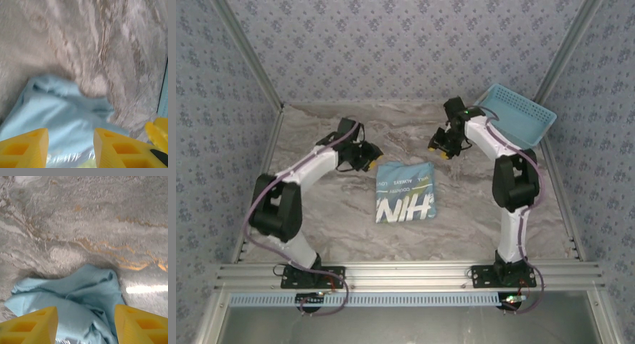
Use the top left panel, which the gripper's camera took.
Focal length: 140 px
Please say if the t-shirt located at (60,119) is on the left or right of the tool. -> left
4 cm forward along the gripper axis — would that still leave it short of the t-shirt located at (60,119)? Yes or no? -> yes
